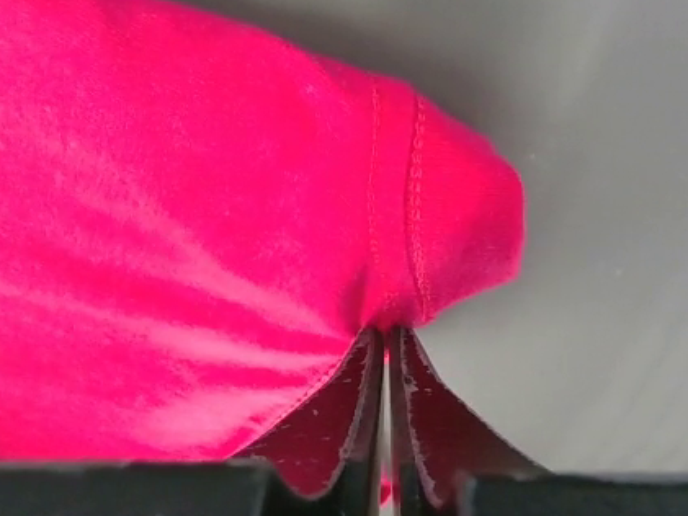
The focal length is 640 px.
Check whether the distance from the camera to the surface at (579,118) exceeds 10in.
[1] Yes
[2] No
[2] No
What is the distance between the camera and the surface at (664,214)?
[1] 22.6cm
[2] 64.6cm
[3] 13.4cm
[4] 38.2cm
[3] 13.4cm
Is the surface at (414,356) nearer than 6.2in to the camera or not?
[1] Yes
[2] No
[1] Yes
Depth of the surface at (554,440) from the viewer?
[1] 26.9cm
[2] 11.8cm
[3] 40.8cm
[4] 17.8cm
[4] 17.8cm
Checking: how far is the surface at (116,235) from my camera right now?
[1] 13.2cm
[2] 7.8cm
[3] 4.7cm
[1] 13.2cm
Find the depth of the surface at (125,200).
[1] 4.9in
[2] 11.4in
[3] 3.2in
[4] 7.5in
[1] 4.9in
